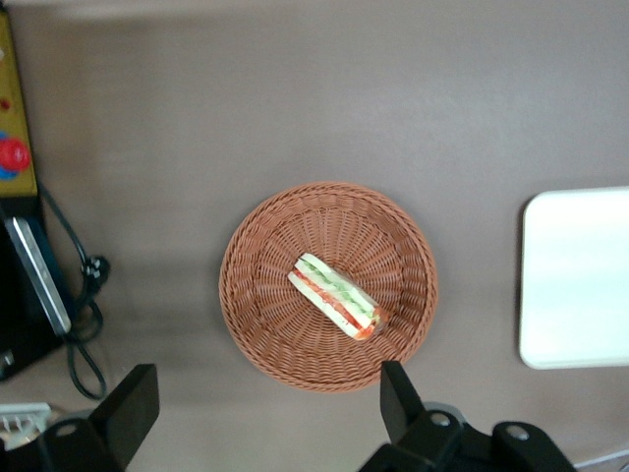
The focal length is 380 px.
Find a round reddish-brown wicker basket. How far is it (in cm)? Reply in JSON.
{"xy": [346, 223], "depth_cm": 54.4}
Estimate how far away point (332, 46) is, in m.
0.522
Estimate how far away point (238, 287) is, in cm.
53.1
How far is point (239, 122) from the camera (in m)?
0.538
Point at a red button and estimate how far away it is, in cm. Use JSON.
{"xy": [10, 161], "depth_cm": 48.4}
